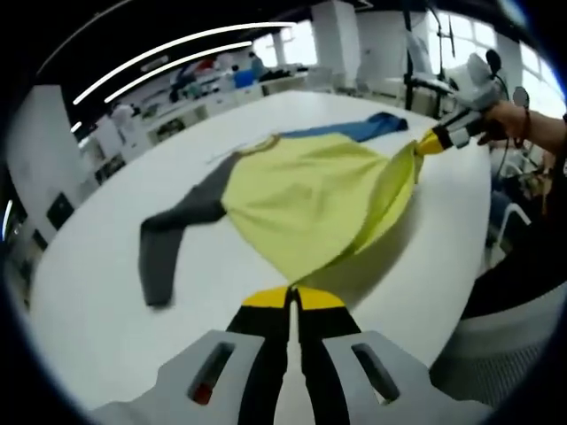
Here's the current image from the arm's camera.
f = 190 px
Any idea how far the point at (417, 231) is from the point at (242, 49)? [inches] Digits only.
275.7
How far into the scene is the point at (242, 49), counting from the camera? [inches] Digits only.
174.6
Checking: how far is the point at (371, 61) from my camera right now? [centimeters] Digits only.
324.8
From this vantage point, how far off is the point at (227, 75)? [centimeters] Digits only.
214.7
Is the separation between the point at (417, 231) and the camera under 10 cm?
no
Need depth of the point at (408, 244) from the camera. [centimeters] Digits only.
19.7
